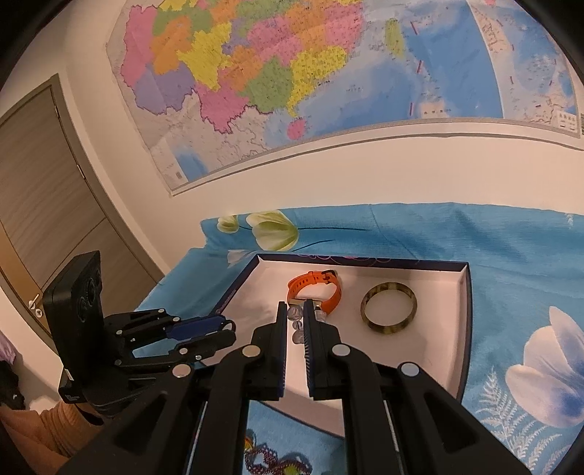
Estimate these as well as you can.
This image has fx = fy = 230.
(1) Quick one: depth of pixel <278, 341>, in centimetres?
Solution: Relative to the camera, pixel <278, 341> sits at a depth of 8.4 centimetres.
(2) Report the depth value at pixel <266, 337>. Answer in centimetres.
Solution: The estimated depth of pixel <266, 337> from the camera is 8.8 centimetres.
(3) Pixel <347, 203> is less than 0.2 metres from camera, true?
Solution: no
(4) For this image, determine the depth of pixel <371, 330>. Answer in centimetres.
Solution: The camera is separated from pixel <371, 330> by 20.8 centimetres.
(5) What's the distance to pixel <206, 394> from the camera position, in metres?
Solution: The z-distance from the camera to pixel <206, 394> is 0.061 metres.
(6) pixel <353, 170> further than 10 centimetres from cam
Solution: yes
